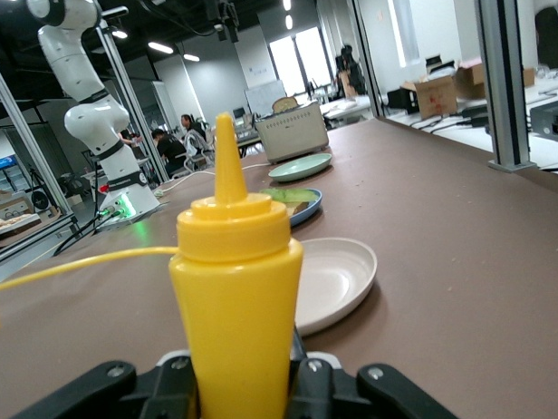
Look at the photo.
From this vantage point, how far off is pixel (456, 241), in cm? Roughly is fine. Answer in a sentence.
In camera coordinates, pixel (456, 241) has a depth of 43 centimeters.
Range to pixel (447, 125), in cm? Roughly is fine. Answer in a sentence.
The camera sees pixel (447, 125) at a depth of 110 centimeters.
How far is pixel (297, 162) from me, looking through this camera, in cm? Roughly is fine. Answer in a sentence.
The camera sees pixel (297, 162) at a depth of 115 centimeters.
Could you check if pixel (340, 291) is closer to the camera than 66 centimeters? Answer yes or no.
yes
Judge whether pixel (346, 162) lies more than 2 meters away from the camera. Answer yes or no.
no
